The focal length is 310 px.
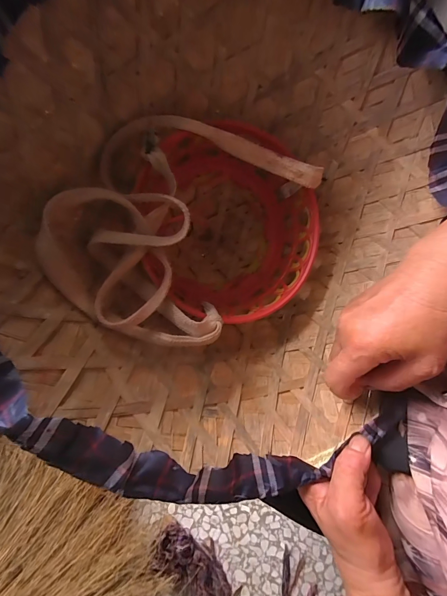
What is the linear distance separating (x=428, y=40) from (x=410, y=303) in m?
0.221

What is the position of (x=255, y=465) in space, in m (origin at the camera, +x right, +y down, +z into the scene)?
(0.025, 0.133, 0.250)

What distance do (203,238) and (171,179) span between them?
0.469 feet

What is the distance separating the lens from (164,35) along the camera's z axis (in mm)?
246

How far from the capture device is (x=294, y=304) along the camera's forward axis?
13.42 inches

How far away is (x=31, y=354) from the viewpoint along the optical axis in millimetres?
209

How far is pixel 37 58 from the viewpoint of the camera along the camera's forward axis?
0.207 meters

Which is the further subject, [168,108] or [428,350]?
[168,108]

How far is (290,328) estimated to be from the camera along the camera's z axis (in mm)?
333

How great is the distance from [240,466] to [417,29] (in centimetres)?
38.0

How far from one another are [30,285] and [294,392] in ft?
0.785

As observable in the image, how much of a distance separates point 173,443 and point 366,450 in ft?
0.519

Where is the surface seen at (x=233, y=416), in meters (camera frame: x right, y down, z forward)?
(0.009, 0.105, 0.278)

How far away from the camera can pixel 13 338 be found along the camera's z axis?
20.5 cm

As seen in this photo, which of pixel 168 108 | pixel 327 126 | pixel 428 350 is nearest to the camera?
pixel 428 350

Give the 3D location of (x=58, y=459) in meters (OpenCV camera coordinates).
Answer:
(-0.101, 0.099, 0.193)

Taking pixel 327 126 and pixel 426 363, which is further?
pixel 327 126

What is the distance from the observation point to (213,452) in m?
0.255

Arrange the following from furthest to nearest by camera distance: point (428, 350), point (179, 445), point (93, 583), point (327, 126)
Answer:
point (93, 583) > point (327, 126) > point (179, 445) > point (428, 350)

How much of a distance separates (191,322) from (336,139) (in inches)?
9.35

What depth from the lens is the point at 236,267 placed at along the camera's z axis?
14.76 inches

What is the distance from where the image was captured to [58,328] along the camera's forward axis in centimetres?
23.0

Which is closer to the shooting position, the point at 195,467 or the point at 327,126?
the point at 195,467
